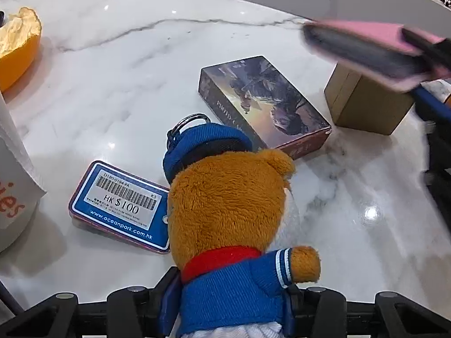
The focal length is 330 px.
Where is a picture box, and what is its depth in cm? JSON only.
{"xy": [263, 102], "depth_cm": 21.7}
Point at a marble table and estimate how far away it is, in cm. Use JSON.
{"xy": [122, 80], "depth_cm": 24.2}
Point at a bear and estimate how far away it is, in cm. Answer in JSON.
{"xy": [232, 221], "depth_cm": 12.0}
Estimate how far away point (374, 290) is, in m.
0.184
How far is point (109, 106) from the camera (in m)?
0.225
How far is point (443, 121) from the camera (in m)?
0.135
